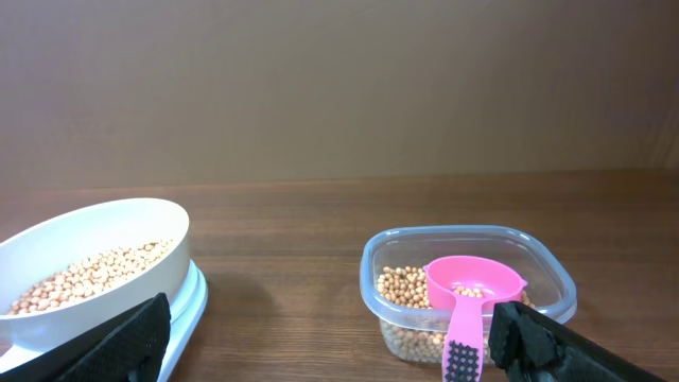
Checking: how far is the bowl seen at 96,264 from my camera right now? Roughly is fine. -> Around 0.35 metres.
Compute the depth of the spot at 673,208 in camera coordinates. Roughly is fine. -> Looks like 0.47 metres.
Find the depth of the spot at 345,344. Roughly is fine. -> The camera is 0.31 metres from the spot at 345,344.
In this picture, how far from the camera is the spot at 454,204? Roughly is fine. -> Roughly 0.52 metres from the viewpoint.
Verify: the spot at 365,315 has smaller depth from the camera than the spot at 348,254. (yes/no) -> Yes
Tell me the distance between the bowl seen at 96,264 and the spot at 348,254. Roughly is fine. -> Around 0.27 metres, point to point.
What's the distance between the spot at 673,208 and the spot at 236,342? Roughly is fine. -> Around 0.59 metres, point to point.
